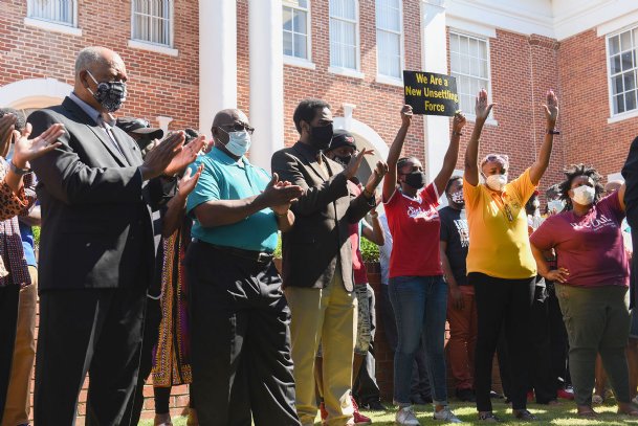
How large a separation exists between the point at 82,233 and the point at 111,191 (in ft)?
0.76

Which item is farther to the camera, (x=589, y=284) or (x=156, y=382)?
(x=589, y=284)

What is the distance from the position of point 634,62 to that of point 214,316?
16.6m

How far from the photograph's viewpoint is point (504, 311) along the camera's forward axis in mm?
6324

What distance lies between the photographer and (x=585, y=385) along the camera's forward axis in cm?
661

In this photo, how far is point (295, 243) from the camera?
4977mm

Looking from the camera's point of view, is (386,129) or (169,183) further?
(386,129)

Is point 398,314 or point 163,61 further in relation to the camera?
point 163,61

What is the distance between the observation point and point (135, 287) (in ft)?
11.9

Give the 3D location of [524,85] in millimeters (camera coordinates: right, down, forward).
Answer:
(4948, -3080, 19406)

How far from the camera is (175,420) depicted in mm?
5969

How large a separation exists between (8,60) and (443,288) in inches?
351

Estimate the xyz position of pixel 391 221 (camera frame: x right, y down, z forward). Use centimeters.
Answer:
(55, 6, 616)

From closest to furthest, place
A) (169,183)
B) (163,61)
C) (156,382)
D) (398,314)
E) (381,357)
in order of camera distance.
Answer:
(169,183), (156,382), (398,314), (381,357), (163,61)

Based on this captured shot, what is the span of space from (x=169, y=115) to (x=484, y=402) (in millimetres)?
9101

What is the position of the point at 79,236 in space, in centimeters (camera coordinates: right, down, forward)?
(-104, 10, 348)

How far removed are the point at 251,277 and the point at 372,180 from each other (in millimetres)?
1165

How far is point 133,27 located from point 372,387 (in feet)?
29.9

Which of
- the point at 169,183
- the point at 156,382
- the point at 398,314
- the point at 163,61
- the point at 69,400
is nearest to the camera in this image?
the point at 69,400

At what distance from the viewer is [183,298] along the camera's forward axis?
5.20m

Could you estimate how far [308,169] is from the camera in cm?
509

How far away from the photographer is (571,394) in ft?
25.8

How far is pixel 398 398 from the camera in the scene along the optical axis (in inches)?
233
